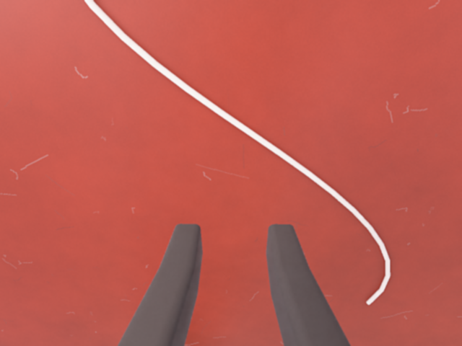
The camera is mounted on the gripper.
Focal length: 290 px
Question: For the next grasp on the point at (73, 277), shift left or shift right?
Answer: left

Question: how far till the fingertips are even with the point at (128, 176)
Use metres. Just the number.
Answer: 0.086

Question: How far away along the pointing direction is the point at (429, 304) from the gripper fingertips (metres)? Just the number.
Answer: 0.083

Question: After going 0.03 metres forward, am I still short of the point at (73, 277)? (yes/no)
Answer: yes

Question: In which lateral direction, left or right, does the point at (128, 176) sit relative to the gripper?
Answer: left

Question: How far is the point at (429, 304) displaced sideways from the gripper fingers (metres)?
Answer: 0.185 right

